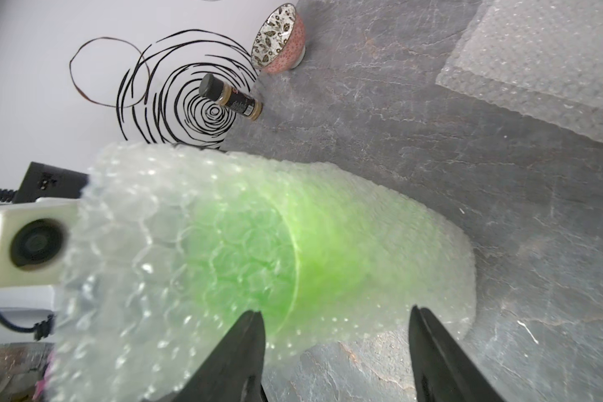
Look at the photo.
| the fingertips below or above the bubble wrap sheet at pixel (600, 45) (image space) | below |
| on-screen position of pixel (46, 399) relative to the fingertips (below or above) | below |
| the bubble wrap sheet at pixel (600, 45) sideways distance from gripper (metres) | 0.202 right |
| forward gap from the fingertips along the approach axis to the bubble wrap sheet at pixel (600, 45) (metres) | 0.170 |
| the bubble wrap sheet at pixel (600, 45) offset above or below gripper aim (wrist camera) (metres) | 0.068 up |
